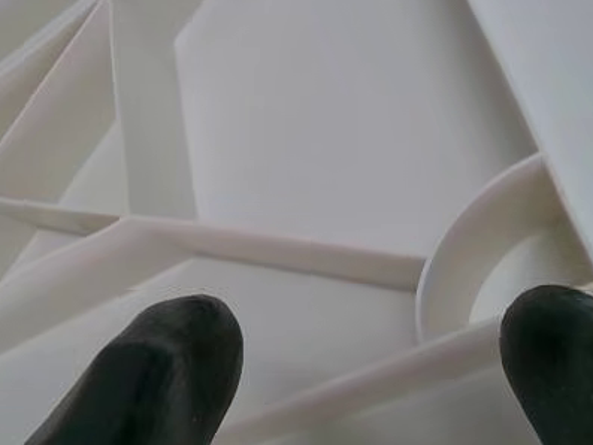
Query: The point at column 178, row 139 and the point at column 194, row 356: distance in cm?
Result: My estimate is 13 cm.
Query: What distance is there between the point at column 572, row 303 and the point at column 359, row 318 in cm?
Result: Around 6 cm, point to point.
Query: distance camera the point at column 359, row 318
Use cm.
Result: I'd say 14 cm.
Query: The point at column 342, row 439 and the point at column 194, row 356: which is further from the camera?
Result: The point at column 342, row 439 is farther.
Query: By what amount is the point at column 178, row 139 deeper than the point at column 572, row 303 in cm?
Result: That's about 12 cm.
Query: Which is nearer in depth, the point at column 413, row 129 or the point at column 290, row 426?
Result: The point at column 290, row 426 sits closer.
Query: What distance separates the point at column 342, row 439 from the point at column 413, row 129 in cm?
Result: Estimated: 8 cm.
